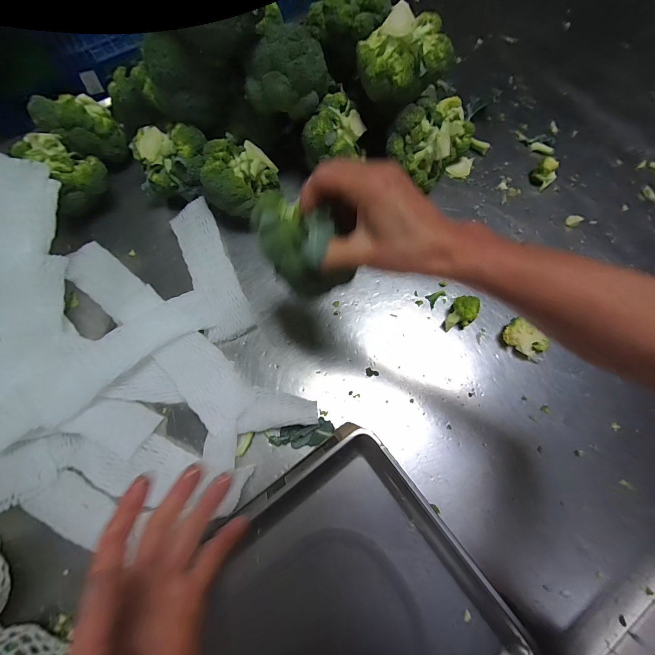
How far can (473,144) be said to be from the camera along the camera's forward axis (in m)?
0.59

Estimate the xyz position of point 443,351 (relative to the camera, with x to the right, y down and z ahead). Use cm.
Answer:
(17.4, 3.7, 49.1)

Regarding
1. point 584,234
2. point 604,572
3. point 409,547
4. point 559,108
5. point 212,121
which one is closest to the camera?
point 409,547

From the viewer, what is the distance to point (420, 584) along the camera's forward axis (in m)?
0.30

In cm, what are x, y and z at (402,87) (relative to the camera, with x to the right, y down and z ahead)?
(10.4, -33.6, 45.7)

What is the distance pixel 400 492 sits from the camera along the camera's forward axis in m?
0.32

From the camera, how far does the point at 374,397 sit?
0.47 meters

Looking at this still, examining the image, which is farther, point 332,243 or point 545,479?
point 545,479

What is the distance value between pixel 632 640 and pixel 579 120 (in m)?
0.83

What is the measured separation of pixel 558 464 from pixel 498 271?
1.137 feet

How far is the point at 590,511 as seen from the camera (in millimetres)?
421

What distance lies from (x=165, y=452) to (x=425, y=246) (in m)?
0.40

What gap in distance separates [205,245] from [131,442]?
30.4cm

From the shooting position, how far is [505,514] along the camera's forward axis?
0.42 metres

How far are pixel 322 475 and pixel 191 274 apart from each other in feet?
1.20

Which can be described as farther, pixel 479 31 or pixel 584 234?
pixel 479 31

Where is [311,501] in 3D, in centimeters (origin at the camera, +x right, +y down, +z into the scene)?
(-1.6, 17.3, 32.6)

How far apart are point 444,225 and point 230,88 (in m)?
0.44

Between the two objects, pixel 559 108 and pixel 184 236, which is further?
pixel 559 108

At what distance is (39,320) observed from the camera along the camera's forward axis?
0.43 metres

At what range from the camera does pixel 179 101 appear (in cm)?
46.1

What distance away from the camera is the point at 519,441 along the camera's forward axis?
1.457 feet

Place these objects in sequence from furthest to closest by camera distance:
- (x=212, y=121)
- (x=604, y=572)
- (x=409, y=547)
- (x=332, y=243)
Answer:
(x=212, y=121), (x=604, y=572), (x=409, y=547), (x=332, y=243)
